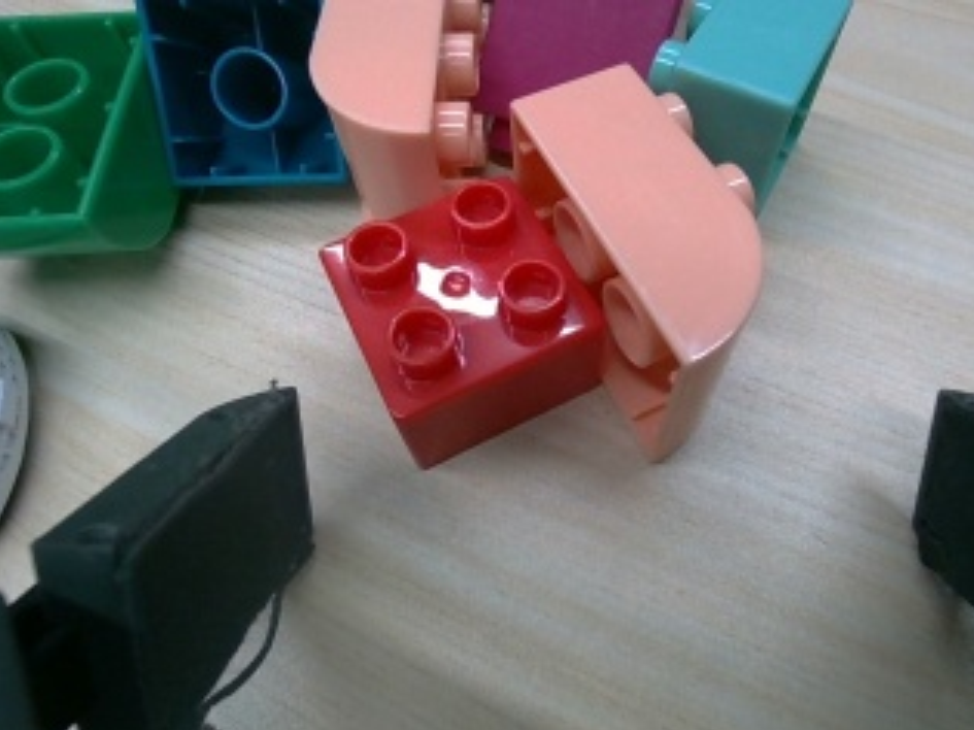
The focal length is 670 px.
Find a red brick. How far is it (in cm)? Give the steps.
Pixel: (459, 317)
Edges: (421, 208), (523, 419)
Size in pixels = sqrt((523 - 421)**2 + (419 - 208)**2) = 234 px
True size ~ 3.5 cm
Distance = focal length * true size / size in pixels = 670 * 3.5 / 234 = 10.0 cm
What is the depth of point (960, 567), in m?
0.08
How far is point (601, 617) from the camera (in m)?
0.09
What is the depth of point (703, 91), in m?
0.10
